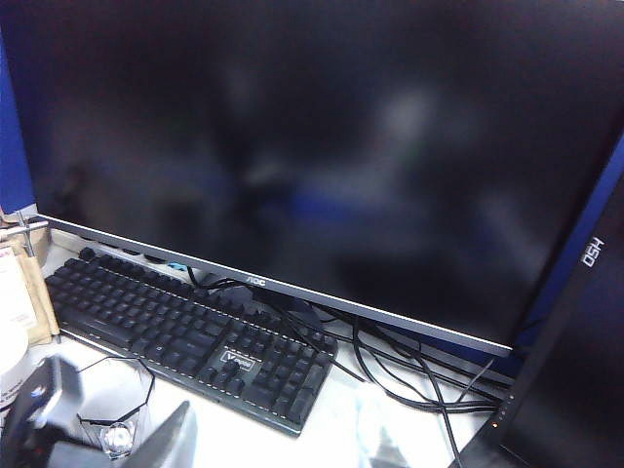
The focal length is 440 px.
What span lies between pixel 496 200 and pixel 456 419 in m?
0.325

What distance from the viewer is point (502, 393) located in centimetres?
63.1

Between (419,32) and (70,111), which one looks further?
(70,111)

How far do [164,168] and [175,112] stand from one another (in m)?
0.070

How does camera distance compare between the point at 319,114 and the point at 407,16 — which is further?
the point at 319,114

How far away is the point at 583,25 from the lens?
1.144 feet

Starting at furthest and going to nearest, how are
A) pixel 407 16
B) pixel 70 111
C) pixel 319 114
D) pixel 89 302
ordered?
pixel 89 302
pixel 70 111
pixel 319 114
pixel 407 16

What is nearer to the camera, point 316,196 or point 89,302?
point 316,196

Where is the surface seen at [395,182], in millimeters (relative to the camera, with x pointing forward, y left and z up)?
(449, -79, 50)

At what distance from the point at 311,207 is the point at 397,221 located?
9.4 centimetres

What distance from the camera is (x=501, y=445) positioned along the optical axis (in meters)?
0.527

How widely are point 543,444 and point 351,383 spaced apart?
24.1cm

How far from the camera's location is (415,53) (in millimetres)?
388

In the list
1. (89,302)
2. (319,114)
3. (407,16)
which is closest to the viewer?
(407,16)

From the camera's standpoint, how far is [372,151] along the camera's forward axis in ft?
1.441

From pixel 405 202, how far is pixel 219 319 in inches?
12.33

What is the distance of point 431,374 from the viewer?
24.43 inches

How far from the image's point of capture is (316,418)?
1.851 feet

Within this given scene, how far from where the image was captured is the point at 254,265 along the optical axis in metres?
0.547

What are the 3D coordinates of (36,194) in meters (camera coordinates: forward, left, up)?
(0.579, 0.365, 0.049)

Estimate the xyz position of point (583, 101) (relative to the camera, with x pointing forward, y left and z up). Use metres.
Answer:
(0.374, -0.223, 0.110)

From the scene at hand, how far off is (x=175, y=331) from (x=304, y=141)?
31.8cm

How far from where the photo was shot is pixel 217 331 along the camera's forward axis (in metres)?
0.595
